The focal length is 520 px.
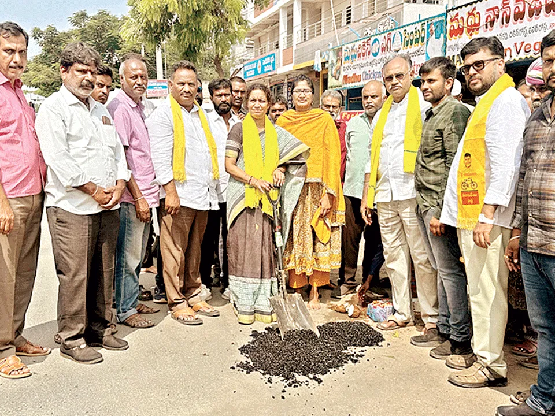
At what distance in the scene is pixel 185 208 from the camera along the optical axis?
4.41 metres

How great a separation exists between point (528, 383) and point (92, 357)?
2.86m

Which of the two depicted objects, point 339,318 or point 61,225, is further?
point 339,318

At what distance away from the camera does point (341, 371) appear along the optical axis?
348 cm

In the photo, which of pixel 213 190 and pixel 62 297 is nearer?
pixel 62 297

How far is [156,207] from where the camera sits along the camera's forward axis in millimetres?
4423

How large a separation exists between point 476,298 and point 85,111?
2.82 meters

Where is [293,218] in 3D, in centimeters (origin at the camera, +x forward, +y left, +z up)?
(478, -14, -10)

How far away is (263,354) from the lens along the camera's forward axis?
367 centimetres

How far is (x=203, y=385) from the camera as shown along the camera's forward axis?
10.6 feet

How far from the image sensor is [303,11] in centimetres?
2546

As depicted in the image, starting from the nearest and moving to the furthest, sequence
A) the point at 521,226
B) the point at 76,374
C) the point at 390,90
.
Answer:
the point at 521,226 → the point at 76,374 → the point at 390,90

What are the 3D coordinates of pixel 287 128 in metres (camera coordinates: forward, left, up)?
(4.69, -0.08, 0.72)

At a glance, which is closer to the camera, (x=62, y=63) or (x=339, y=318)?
(x=62, y=63)

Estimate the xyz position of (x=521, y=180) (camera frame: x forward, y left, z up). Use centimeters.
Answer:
(281, -128, 14)

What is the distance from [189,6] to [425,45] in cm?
731

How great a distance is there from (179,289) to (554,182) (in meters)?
3.09

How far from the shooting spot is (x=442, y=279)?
3.66 meters

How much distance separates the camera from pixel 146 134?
429 centimetres

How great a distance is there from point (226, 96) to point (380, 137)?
5.40 ft

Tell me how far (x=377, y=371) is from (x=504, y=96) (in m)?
1.89

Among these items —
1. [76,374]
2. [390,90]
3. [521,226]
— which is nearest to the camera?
[521,226]

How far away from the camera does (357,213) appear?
17.6 feet
